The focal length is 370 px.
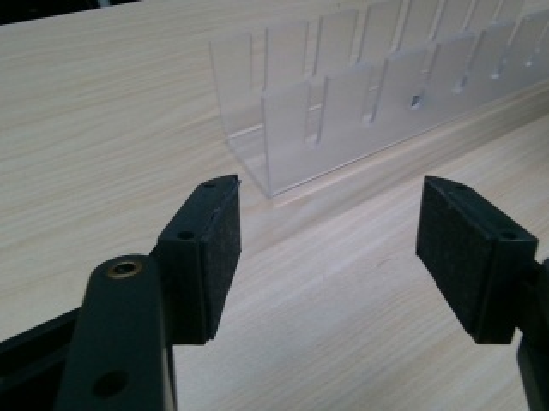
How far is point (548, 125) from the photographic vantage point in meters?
0.262

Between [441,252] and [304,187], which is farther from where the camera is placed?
[304,187]

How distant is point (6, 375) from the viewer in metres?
0.066

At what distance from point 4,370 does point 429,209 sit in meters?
0.098

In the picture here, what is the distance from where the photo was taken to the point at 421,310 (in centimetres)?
17.3

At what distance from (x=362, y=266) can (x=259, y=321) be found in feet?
0.195

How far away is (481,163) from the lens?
23.8 centimetres

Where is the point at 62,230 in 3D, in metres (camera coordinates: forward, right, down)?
(0.216, -0.116, 0.014)

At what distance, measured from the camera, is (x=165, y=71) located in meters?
0.329

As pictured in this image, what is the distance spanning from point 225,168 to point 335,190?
0.072m

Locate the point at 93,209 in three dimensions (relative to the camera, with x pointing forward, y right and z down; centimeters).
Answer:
(22.4, -10.4, 0.3)

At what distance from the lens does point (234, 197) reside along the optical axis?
10.1 centimetres

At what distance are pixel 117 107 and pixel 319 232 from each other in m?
0.192

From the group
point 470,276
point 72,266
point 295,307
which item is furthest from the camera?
point 72,266

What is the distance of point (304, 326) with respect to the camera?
0.562 feet

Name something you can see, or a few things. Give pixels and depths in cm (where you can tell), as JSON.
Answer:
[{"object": "clear slotted rack", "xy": [390, 95]}, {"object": "pale wooden table", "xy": [72, 129], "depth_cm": 27.8}]

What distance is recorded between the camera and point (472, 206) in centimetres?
8.5

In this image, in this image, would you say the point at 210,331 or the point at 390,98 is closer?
the point at 210,331
